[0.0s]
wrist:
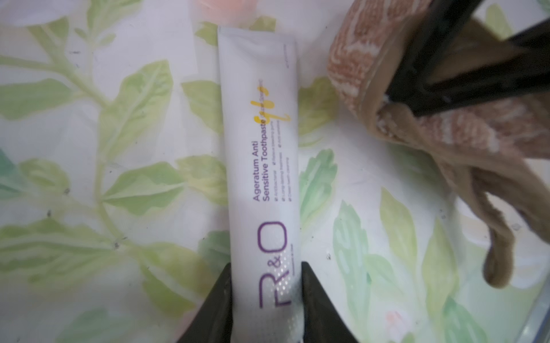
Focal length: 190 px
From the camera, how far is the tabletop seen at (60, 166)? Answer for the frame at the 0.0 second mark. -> about 9.0 cm
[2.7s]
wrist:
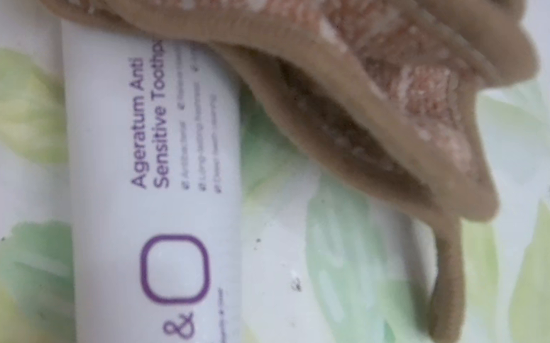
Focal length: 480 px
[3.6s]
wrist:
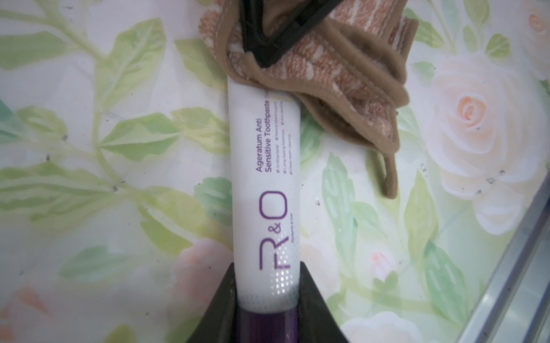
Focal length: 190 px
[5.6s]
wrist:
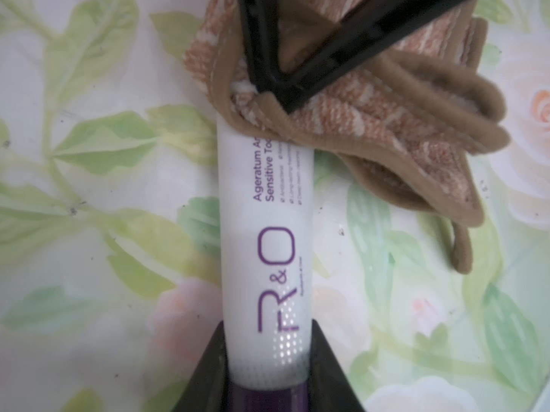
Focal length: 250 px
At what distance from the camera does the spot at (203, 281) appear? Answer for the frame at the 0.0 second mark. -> about 9.0 cm
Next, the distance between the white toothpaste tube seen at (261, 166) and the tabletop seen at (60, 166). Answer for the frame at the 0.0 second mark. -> about 9.5 cm
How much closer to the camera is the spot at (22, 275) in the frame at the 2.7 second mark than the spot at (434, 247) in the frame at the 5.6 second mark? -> 3.0 cm
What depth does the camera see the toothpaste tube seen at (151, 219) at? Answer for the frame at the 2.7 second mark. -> about 8.2 cm
